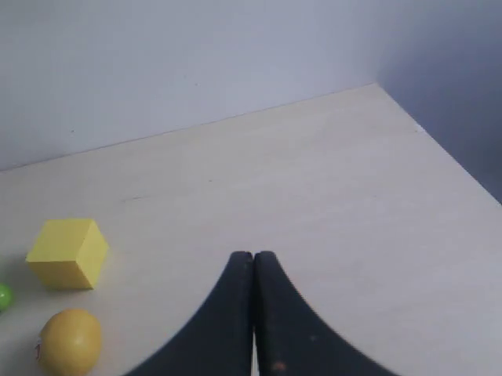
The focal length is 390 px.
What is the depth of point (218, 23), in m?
0.553
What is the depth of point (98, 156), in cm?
64.2
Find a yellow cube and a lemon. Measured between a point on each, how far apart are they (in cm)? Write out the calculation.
Yellow cube: at (67, 254), depth ≈ 43.3 cm
Lemon: at (68, 348), depth ≈ 36.2 cm
Offset across the image ≈ 8.0 cm
Depth offset = 43.3 − 36.2 = 7.1 cm
Straight-line distance = √(offset across the image² + depth offset²) = √(8.0² + 7.1²) = 10.7 cm
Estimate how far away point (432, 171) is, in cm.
56.3
